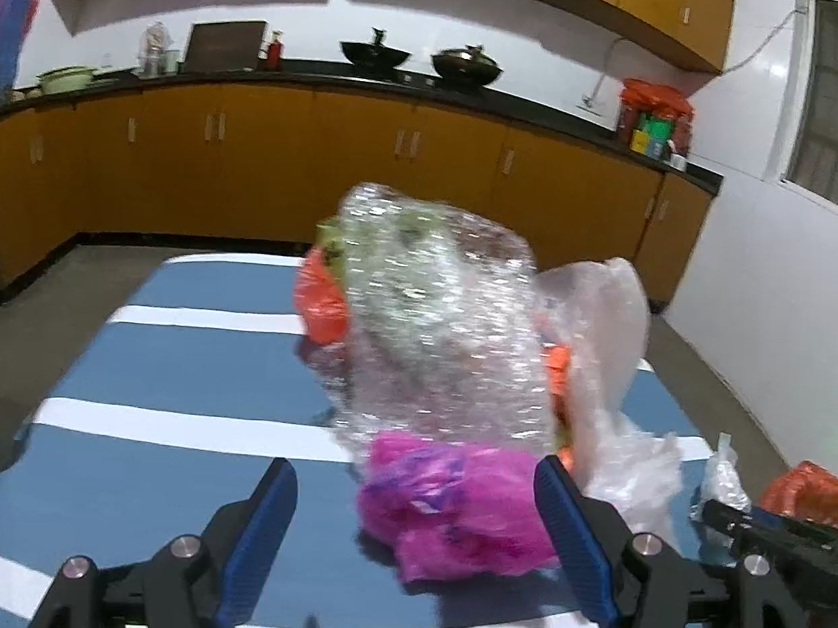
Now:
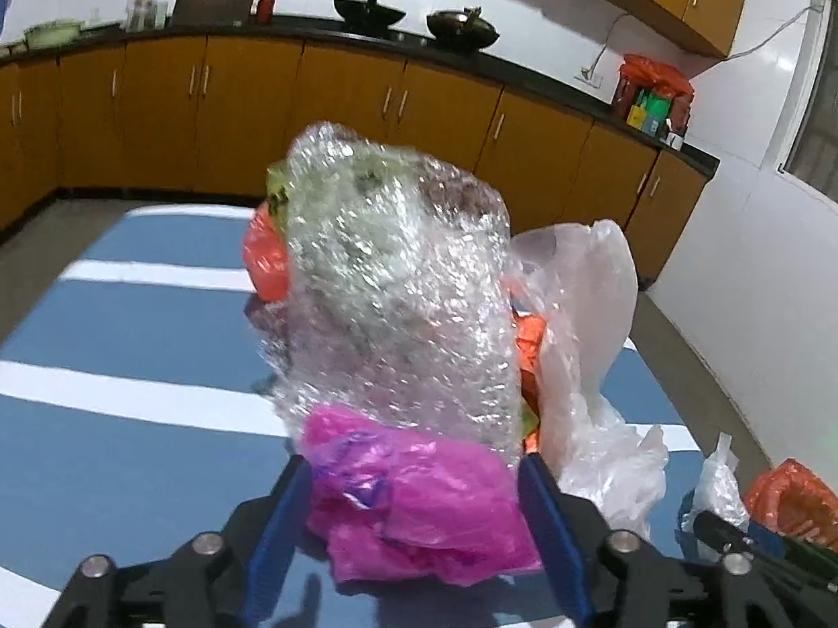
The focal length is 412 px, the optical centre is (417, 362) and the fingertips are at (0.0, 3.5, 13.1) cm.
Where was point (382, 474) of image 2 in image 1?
[446, 483]
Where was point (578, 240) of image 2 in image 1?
[594, 277]
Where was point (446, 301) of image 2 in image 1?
[486, 338]
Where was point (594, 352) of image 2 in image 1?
[614, 375]
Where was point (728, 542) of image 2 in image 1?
[730, 522]
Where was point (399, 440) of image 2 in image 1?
[462, 451]
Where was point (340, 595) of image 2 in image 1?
[403, 595]
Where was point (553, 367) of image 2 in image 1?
[579, 388]
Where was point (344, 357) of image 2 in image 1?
[399, 390]
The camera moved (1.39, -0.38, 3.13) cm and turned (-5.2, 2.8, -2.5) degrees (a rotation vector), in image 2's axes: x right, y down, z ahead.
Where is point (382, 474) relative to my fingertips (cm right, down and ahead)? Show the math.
In image 1: (446, 483)
Lens distortion: small
Corrected for the turn = (446, 483) rotated by (5.2, -2.8, 2.5) degrees = (421, 444)
Disparity in x = 421 - 382 = 39 px
Pixels from centre = 421 - 417 = 4 px
Depth = (focal length * move right - pixels from centre * move ahead) / disparity = (412 * 1.39 - 4 * 3.13) / 39 = (572.68 - 12.52) / 39 = 560.16 / 39 = 14.4 cm
Right of the camera = (x - centre x) * depth / focal length = (382 - 417) * 14.4 / 412 = -1.2 cm
Down from the camera = (y - centre y) * depth / focal length = (474 - 362) * 14.4 / 412 = 3.9 cm
Offset = (right, down, depth) - fingertips = (-1.2, 3.9, 14.4) - (0.0, 3.5, 13.1) = (-1.2, 0.4, 1.3) cm
Would closing now pinch that exact spot? maybe
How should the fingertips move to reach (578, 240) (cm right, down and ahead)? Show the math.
In image 1: (594, 277)
Lens distortion: too large to triangulate
Estimated depth ~ 20.1 cm
Right of the camera ~ 8.5 cm
Down from the camera ~ -6.5 cm
Offset = (right, down, depth) - fingertips = (8.5, -6.5, 20.1) - (0.0, 3.5, 13.1) = (8.5, -10.0, 7.0) cm
Would closing now pinch that exact spot? no
